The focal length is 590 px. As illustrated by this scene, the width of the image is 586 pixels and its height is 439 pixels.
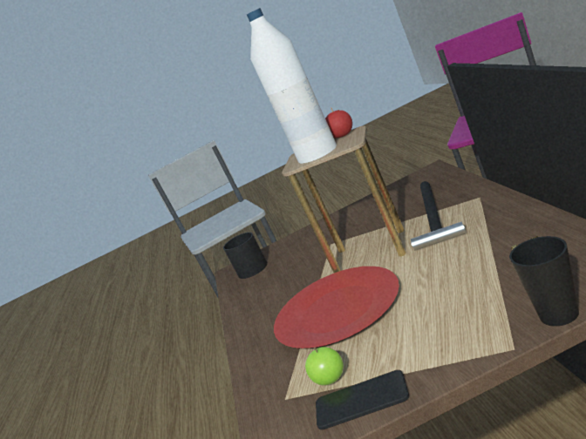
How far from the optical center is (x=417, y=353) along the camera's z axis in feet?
3.062

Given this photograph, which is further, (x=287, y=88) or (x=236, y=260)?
(x=236, y=260)

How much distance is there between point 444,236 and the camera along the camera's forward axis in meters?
1.212

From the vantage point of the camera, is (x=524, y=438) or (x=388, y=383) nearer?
(x=388, y=383)

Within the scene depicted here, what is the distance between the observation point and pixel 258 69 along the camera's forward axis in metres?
1.149

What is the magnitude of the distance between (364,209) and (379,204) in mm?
373

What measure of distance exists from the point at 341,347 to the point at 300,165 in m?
0.387

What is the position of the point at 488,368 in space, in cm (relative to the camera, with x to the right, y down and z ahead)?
(27.7, 21.2, 83.4)

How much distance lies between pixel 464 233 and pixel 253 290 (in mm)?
514

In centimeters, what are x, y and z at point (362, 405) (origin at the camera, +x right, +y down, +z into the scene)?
(10.2, 27.4, 86.5)

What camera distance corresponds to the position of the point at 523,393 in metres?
1.834

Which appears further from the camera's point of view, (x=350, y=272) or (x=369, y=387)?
(x=350, y=272)

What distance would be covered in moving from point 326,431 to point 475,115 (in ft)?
3.416

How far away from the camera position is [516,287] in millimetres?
976

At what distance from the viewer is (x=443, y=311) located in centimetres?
100.4

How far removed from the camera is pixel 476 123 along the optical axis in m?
1.611

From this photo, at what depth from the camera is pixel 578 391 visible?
1.750m
